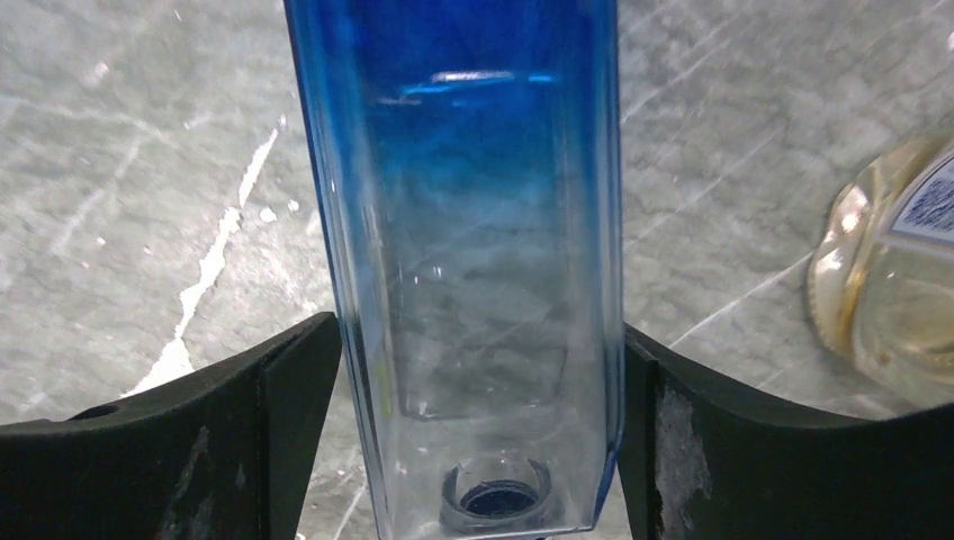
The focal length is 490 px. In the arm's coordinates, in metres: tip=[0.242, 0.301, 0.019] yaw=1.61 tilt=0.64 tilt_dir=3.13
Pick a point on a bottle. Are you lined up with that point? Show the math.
Bottle: pixel (458, 89)
Where the gripper would land if it went straight down: (467, 317)
Error right in the picture ≈ -0.001 m
Error up in the picture ≈ 0.069 m
Picture right, in the arm's axes = (cos(yaw), sin(yaw)) = (cos(1.61), sin(1.61)) = (-0.039, 0.999)
Picture up, in the arm's axes = (-sin(yaw), cos(yaw)) = (-0.999, -0.039)
Move = error right * picture right + error up * picture up = -0.001 * (-0.039, 0.999) + 0.069 * (-0.999, -0.039) = (-0.069, -0.004) m
Goal = tip + move = (0.242, 0.301) + (-0.069, -0.004) = (0.173, 0.297) m
Length of the move = sqrt((-0.069)^2 + (-0.004)^2) = 0.069 m
Lined up (within 0.02 m)? 0.069 >= 0.02, so no
